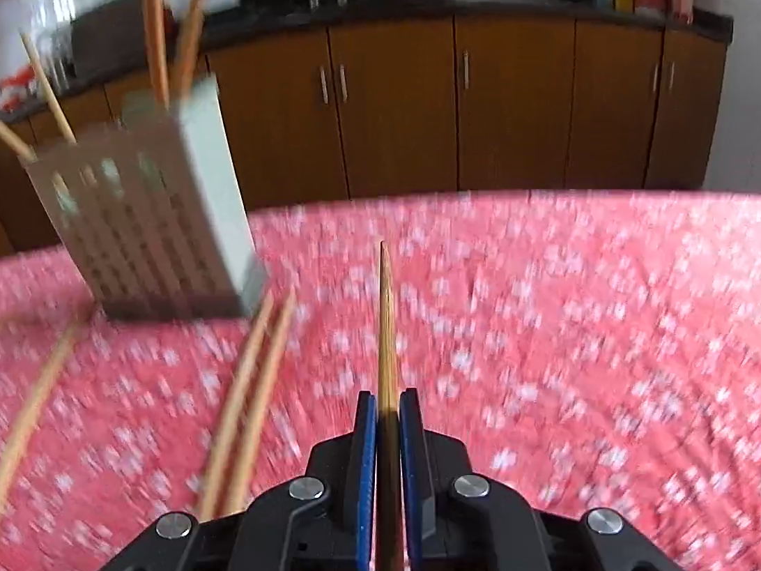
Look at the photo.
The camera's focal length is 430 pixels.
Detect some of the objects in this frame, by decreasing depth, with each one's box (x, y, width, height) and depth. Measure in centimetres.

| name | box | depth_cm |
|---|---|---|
| brown wooden cabinet | [330, 19, 127, 180] | 119.3 |
| brown wooden cabinet | [455, 17, 120, 173] | 118.6 |
| brown wooden cabinet | [208, 31, 140, 179] | 116.6 |
| brown wooden cabinet | [565, 22, 98, 167] | 116.2 |
| brown wooden cabinet | [645, 31, 82, 159] | 112.9 |
| brown wooden cabinet | [29, 86, 83, 60] | 106.8 |

